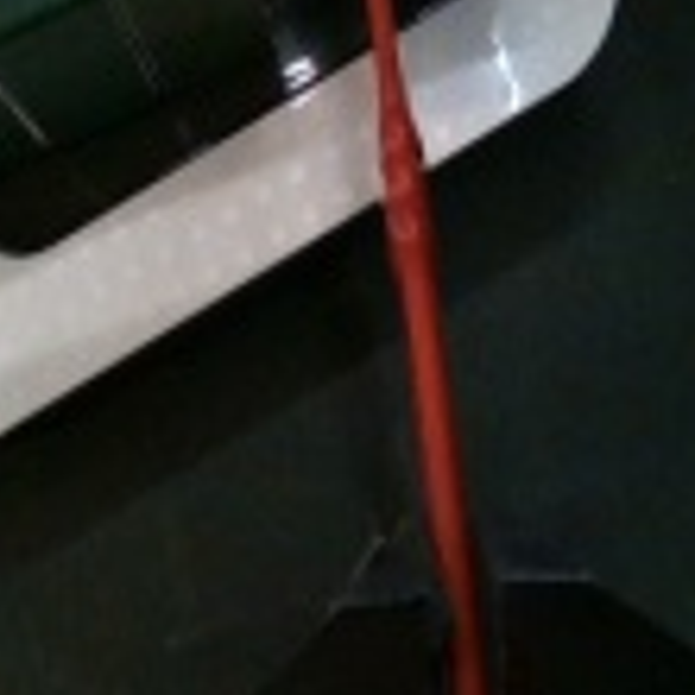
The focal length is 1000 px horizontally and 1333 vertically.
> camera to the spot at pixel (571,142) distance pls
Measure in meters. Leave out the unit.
0.218
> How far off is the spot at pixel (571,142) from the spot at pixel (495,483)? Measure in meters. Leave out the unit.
0.059
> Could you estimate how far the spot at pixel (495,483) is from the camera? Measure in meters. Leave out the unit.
0.209
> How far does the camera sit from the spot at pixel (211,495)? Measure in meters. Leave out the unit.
0.216
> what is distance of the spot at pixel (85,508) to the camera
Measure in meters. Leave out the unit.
0.219
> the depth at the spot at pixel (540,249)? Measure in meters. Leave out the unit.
0.215
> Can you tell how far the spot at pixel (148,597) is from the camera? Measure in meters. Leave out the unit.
0.215
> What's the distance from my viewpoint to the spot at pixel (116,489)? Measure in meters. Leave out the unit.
0.219
